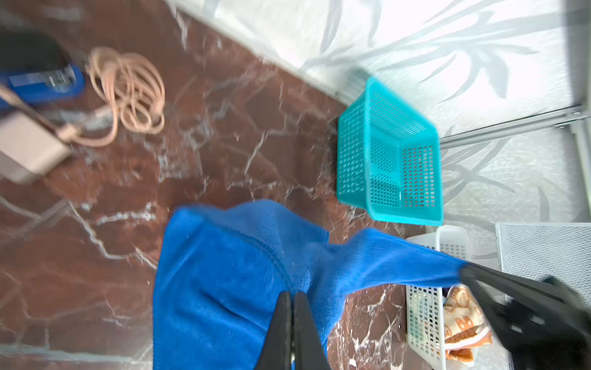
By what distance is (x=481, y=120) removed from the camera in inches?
25.37

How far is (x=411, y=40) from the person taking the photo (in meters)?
0.395

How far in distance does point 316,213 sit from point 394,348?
43.0 centimetres

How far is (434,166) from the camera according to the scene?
0.593m

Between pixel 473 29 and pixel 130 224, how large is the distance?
600mm

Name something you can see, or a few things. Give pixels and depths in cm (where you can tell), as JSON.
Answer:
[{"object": "orange rabbit-print towel", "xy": [463, 318], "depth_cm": 54.7}, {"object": "teal basket", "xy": [385, 152], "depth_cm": 61.2}, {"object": "blue towel", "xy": [222, 273]}]

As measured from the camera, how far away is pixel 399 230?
63.0cm

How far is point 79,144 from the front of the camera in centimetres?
22.9

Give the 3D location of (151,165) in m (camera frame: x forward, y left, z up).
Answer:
(0.268, 0.185, 0.023)

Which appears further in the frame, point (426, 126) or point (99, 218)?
point (426, 126)

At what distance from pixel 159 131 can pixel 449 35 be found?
0.508 meters

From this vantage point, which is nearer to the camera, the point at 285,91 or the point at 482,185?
the point at 285,91

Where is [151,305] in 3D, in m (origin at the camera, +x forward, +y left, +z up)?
(0.255, 0.176, -0.137)

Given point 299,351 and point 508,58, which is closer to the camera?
point 299,351

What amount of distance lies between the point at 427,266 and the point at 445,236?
0.605 metres

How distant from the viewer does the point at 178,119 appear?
29.3cm

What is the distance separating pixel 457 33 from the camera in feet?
1.233

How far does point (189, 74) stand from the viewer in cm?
30.7
